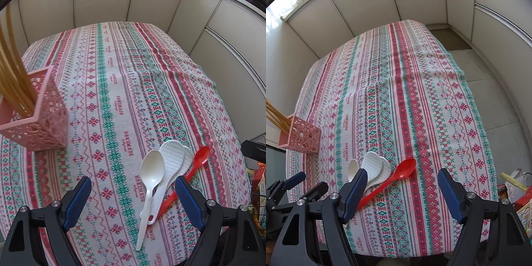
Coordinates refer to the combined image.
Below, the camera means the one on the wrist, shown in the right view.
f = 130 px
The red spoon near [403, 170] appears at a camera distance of 8.4 inches.
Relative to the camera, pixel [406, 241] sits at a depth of 6.7 inches.
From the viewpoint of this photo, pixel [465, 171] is 7.5 inches away.
